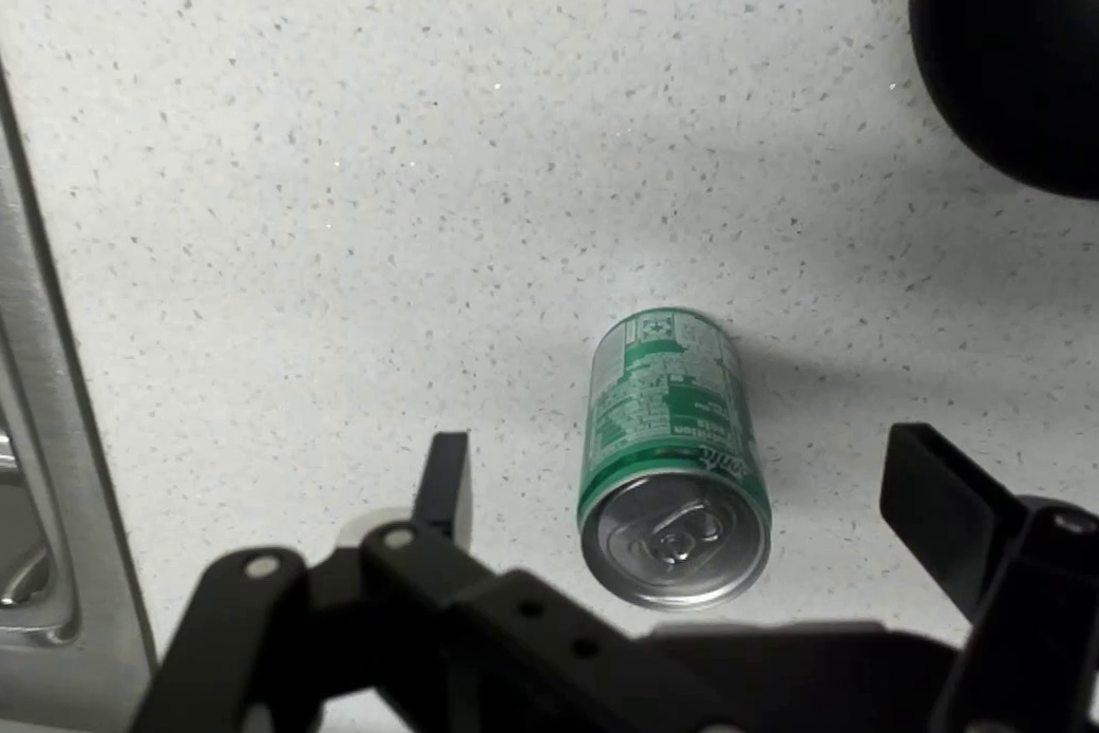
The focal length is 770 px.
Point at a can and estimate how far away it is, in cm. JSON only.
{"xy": [674, 503], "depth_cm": 21.9}
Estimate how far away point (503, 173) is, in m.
0.28
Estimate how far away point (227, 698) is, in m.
0.08
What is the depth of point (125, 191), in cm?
29.9
